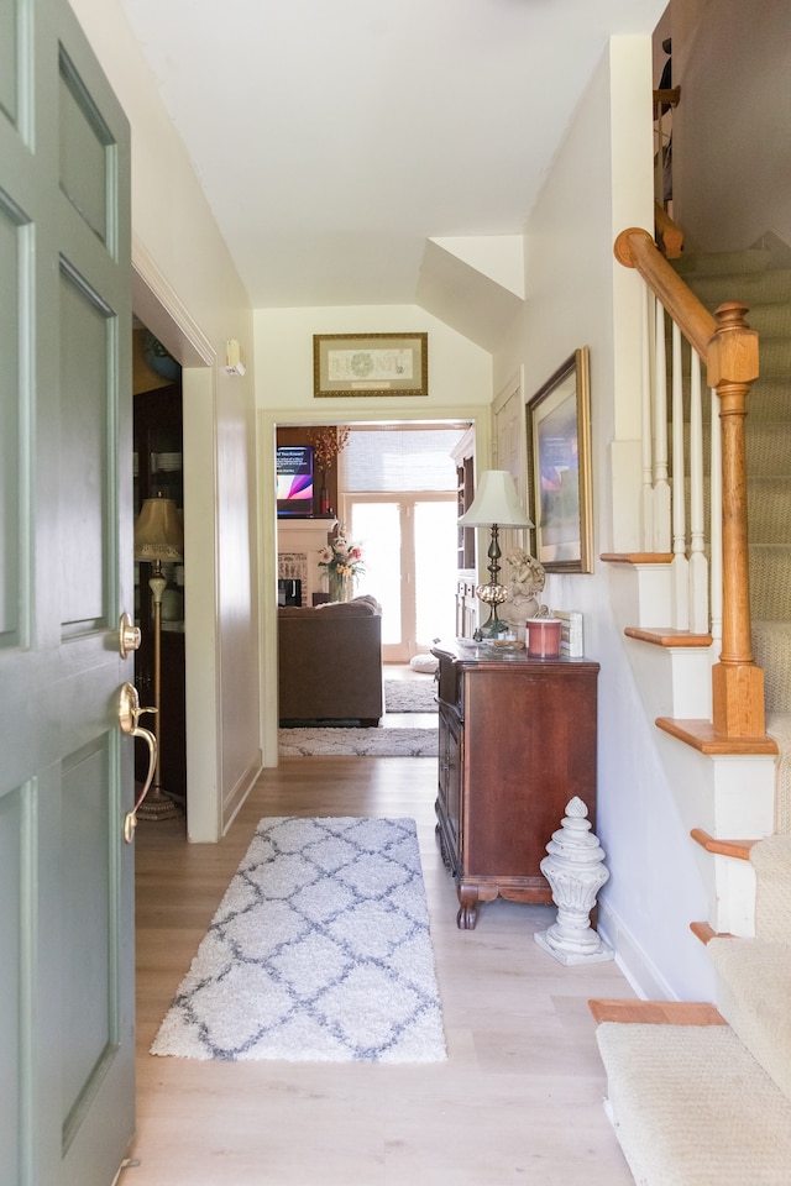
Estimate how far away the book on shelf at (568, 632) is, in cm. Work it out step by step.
Endpoints: (569, 611), (569, 657)
Physical size ~ 16.6 cm
Apparent size = 657 - 611 = 46 px
Focal length ~ 660 px
Depth = focal length * physical size / apparent size = 660 * 16.6 / 46 = 238.2 cm
